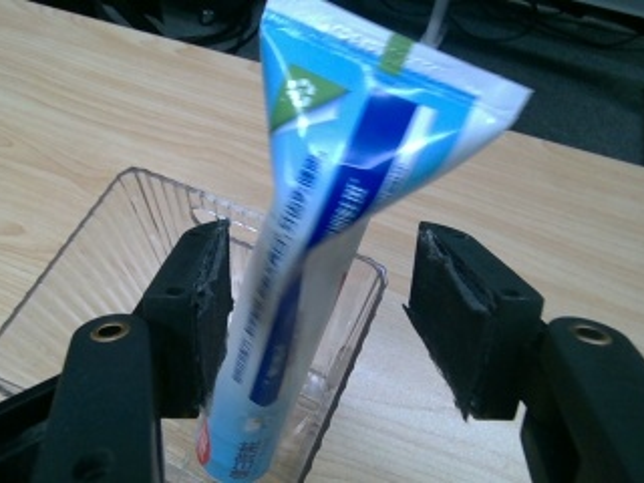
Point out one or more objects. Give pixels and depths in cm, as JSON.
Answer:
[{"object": "tube", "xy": [335, 202], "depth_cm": 8.1}]

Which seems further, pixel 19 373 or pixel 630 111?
pixel 630 111

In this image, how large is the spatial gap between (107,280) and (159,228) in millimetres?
31

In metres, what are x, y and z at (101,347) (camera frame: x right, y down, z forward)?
(-0.033, 0.016, 0.063)

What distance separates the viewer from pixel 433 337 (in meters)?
0.09

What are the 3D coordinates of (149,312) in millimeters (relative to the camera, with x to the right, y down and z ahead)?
(-29, 12, 71)

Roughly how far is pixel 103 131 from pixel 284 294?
1.031ft

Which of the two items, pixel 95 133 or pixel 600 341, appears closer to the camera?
pixel 600 341

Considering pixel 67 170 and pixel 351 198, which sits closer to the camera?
pixel 351 198

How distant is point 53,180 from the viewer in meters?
0.31

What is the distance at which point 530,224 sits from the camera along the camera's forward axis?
313 millimetres

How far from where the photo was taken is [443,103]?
0.290 ft

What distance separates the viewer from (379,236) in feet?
0.98

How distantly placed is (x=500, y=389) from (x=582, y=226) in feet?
0.93

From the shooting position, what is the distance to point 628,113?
139.8 cm

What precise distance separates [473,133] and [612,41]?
6.351 feet

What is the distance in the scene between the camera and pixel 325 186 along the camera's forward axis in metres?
0.08

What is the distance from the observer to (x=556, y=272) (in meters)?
0.29
